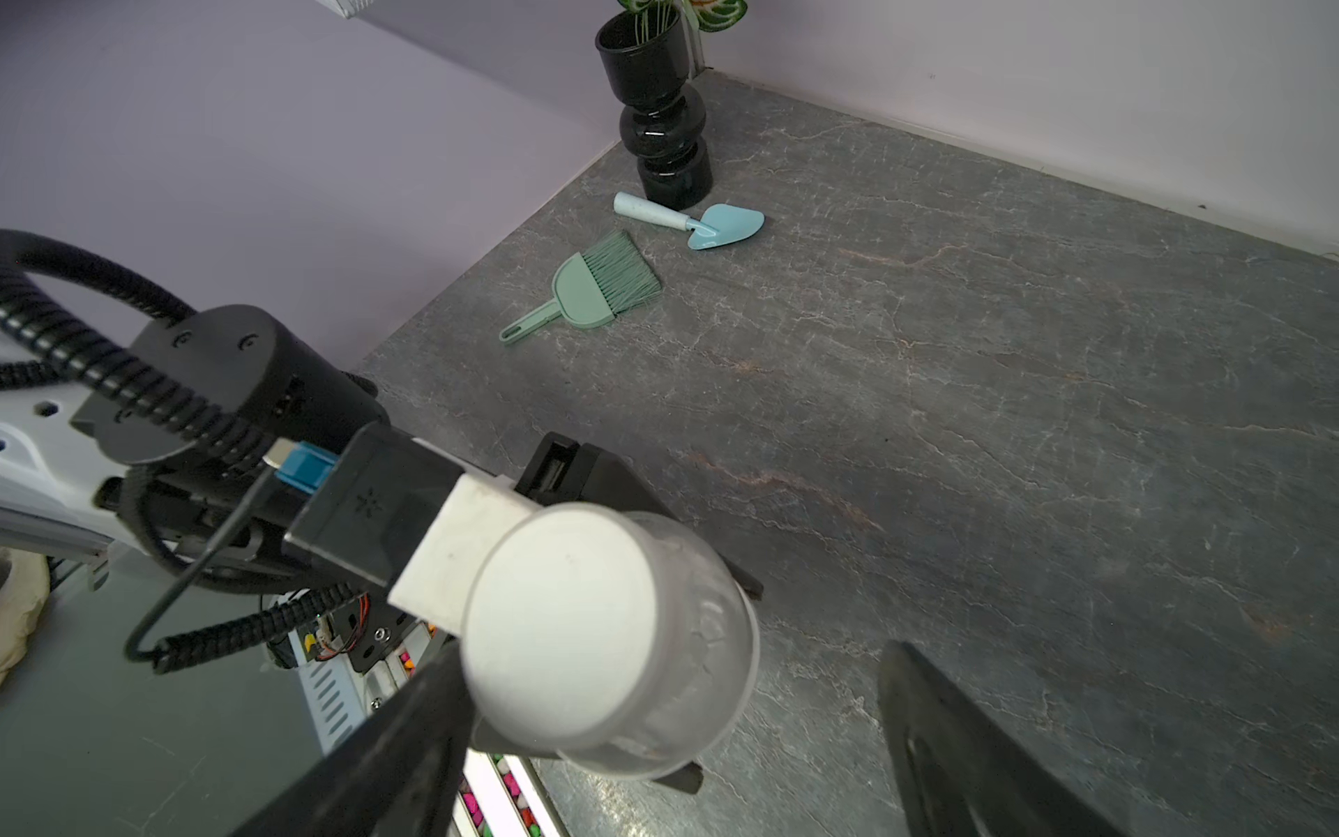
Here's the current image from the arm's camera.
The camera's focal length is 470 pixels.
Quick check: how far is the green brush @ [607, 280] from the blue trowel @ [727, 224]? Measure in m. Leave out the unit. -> 0.15
